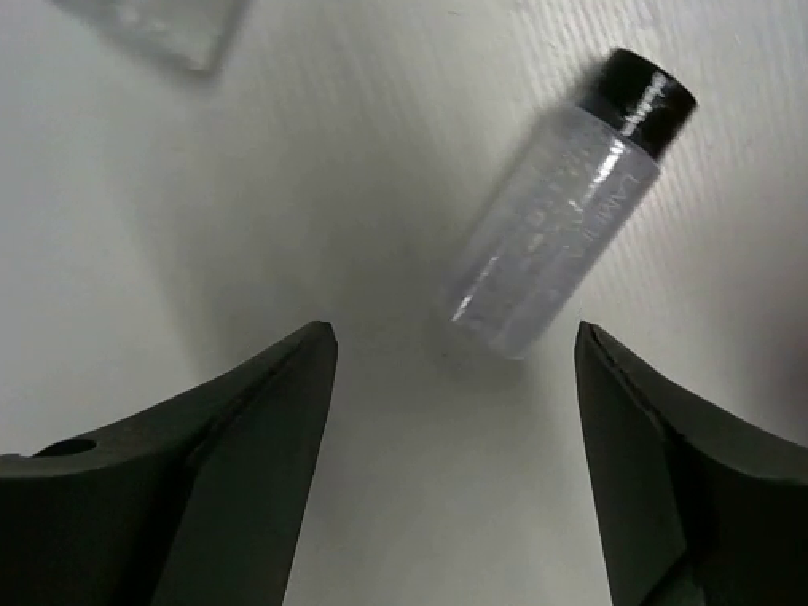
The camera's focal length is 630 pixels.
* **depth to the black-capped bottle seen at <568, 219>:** 18 centimetres
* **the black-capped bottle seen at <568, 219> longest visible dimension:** 9 centimetres
